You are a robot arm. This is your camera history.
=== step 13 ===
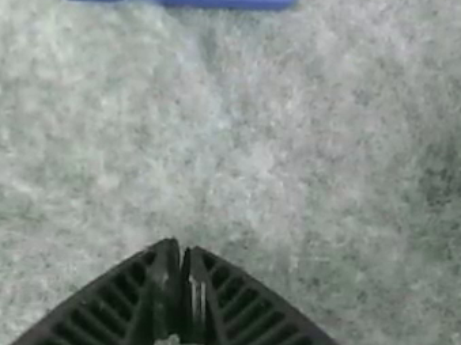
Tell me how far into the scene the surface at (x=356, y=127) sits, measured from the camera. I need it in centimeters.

~14 cm

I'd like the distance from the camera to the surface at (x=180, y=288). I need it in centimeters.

~12 cm

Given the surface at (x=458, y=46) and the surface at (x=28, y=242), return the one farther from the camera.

the surface at (x=458, y=46)

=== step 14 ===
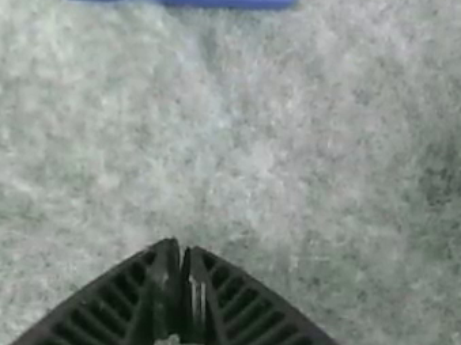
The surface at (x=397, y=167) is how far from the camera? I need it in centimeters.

~15 cm

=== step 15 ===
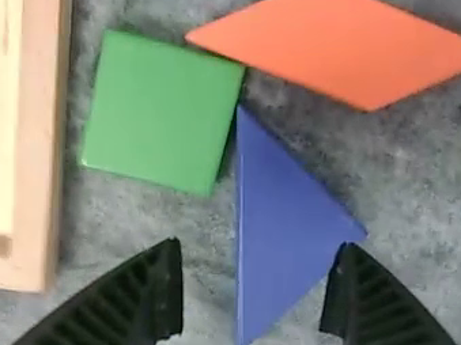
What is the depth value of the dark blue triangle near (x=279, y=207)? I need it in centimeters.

~16 cm

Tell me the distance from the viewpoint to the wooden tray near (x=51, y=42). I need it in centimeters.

~15 cm

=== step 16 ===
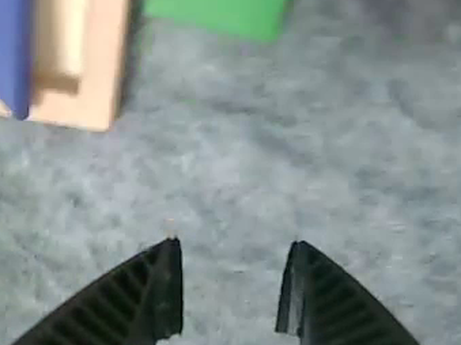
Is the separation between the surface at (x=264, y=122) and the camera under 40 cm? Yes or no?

yes

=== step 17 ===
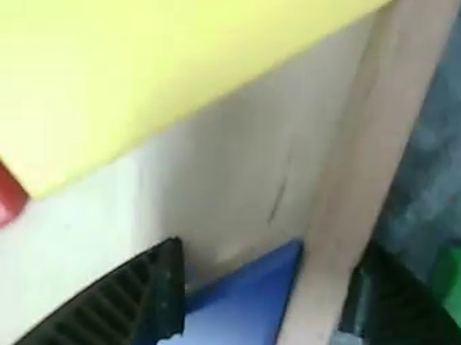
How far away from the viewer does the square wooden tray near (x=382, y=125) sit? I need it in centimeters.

~10 cm

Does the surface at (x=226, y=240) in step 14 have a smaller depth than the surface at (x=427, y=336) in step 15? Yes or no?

no

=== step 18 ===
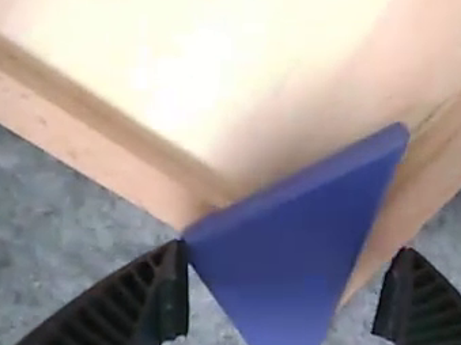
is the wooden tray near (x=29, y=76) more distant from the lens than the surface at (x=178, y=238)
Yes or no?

no

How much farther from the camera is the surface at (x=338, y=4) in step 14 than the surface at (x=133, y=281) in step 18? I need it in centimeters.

3 cm

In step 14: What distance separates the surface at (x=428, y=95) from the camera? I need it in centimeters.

~15 cm

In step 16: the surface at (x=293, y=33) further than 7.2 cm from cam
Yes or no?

yes

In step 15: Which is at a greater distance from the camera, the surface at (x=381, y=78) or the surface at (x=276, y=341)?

the surface at (x=276, y=341)

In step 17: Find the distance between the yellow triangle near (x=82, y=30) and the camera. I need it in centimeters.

~10 cm

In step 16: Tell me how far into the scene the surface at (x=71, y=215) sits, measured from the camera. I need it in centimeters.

~20 cm

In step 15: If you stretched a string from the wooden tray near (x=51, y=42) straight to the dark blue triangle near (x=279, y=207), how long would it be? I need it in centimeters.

~7 cm

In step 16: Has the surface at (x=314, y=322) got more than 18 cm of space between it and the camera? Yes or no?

no

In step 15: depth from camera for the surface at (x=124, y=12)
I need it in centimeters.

~16 cm

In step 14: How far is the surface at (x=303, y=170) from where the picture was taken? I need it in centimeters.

~14 cm

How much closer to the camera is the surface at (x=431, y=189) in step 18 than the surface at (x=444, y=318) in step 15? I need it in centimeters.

5 cm

